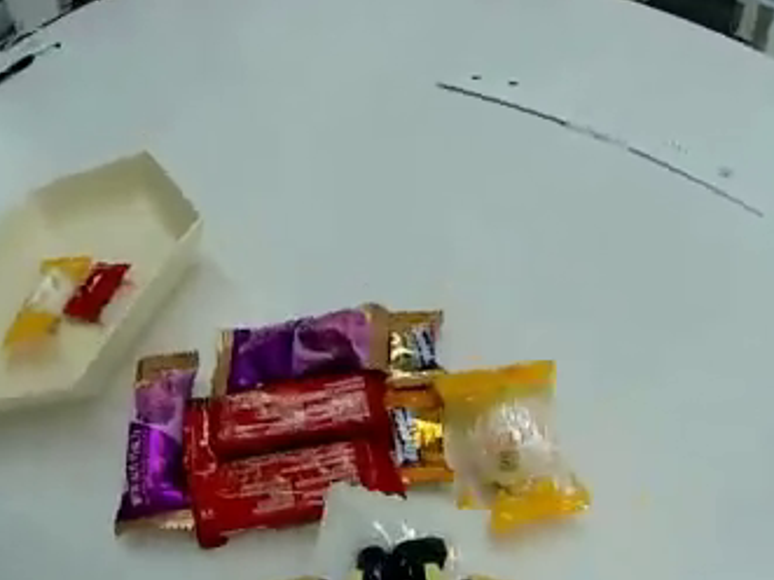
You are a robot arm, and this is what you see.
1. How long is the small red packet at (326, 408) at its longest point? No need to be exact.
7 centimetres
2. Check which of the purple packet at (337, 342) and the cream hexagonal tray at (118, 213) is farther from the camera.
The cream hexagonal tray
